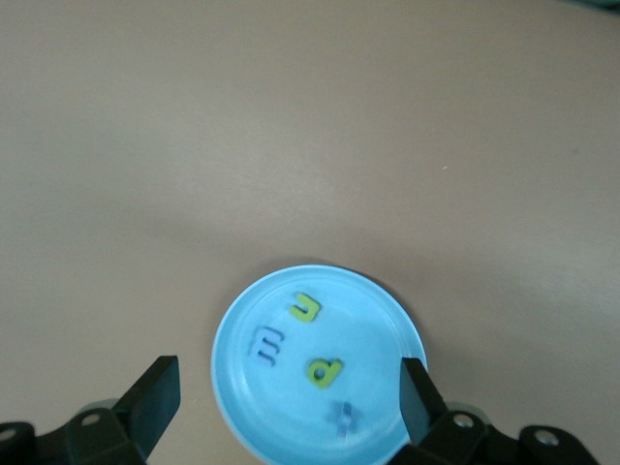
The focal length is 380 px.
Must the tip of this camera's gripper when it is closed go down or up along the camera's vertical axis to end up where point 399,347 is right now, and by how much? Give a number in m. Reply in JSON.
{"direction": "down", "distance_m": 0.040}

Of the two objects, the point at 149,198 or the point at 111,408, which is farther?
the point at 149,198

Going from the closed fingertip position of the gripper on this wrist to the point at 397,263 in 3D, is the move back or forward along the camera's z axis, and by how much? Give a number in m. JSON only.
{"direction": "forward", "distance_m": 0.189}

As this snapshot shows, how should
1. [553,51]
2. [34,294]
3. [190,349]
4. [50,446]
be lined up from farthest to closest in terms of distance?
1. [34,294]
2. [190,349]
3. [553,51]
4. [50,446]

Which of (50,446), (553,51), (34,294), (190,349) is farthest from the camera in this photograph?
(34,294)

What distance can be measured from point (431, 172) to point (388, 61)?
0.111 m

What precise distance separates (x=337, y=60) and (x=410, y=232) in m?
0.177

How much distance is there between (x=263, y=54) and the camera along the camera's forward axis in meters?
0.366

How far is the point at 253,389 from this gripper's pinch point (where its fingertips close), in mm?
232

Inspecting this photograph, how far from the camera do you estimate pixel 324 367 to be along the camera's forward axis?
358mm

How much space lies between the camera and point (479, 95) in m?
0.337

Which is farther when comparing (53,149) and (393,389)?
(53,149)

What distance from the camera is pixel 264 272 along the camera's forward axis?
1.226 ft

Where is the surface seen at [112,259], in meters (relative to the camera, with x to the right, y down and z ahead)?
(-0.214, 0.024, 0.398)

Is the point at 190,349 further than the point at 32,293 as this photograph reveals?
No

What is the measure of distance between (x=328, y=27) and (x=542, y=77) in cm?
19.8

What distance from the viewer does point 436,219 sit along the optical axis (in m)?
0.347

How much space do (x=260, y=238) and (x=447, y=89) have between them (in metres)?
0.224

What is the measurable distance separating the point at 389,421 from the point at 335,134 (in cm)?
27.5

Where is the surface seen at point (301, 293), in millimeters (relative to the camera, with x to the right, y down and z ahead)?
(-11, 54, 360)

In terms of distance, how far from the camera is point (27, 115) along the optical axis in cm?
40.7

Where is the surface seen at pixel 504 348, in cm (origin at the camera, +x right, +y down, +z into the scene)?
(17.5, 10.2, 34.1)

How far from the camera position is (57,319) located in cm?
41.1

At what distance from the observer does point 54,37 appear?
0.399 meters

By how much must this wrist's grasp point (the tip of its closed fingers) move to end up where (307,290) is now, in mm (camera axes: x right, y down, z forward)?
(5, -11, 194)

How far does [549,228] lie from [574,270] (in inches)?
1.71

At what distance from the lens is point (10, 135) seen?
411 mm
